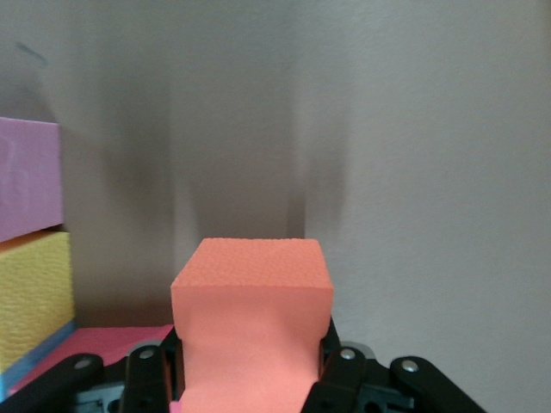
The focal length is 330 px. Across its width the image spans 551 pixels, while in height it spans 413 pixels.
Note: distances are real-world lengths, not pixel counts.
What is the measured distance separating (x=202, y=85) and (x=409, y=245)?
6.22 inches

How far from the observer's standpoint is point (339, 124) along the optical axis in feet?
0.643

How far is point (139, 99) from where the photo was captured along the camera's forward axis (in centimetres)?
19.8

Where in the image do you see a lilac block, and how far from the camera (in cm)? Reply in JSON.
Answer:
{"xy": [26, 175], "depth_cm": 18.1}

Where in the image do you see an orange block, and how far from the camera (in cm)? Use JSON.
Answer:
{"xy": [253, 302], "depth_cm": 12.1}

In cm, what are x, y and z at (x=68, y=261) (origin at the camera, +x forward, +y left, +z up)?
(21.6, 13.7, -3.4)

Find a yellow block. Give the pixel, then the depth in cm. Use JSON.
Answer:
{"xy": [30, 297], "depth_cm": 18.6}

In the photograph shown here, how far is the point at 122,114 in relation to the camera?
0.200 meters

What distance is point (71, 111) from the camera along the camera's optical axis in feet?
0.659

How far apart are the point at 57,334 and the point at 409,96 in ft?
0.851

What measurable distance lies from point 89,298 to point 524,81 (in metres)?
0.299

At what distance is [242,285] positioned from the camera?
4.71 inches

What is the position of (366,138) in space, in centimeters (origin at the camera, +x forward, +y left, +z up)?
(19.7, -5.2, 4.2)

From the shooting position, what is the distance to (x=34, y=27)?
7.59 inches

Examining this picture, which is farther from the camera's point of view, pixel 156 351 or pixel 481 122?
pixel 481 122

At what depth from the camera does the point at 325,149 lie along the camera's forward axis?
0.652 feet

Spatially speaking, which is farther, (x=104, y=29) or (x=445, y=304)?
(x=445, y=304)

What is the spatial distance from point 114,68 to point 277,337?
17.8 cm

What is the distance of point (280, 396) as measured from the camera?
0.425 feet
